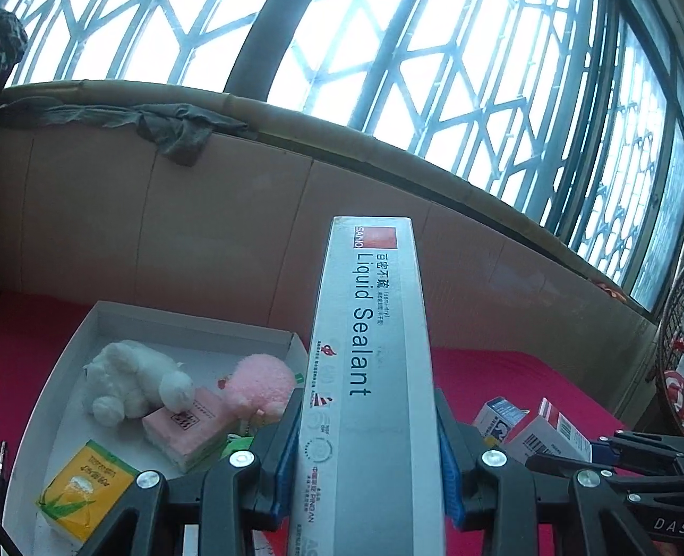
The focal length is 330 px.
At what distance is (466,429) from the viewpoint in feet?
0.29

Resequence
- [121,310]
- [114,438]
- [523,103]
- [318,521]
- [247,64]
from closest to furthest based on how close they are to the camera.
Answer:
[318,521], [114,438], [121,310], [247,64], [523,103]

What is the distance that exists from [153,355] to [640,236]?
1.81 metres

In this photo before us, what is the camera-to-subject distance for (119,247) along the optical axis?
1.110 feet

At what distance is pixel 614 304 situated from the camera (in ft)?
2.91

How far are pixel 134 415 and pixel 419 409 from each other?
0.23 metres

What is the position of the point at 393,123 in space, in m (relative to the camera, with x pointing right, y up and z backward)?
(0.104, 0.333, -0.640)

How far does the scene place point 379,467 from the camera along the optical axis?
7.8cm

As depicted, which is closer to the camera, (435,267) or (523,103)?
(435,267)

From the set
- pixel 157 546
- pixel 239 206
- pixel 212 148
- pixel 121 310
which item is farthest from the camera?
pixel 239 206

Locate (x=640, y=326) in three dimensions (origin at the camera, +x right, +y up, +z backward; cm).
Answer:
(157.7, -20.7, -117.6)

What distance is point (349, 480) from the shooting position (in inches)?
3.00

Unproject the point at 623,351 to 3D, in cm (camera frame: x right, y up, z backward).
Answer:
(138.9, -32.5, -114.2)

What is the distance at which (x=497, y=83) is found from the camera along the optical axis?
66.9 centimetres

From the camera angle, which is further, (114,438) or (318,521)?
(114,438)

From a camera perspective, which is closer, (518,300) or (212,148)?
(212,148)

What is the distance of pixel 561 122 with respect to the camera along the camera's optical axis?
2.471 feet

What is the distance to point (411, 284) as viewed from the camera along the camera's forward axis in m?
0.13

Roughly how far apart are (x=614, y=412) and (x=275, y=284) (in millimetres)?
2019

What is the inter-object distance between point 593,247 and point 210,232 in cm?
136.7

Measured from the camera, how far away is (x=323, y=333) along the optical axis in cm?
11.6

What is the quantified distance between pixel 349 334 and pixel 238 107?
36.5cm

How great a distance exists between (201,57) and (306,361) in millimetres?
553
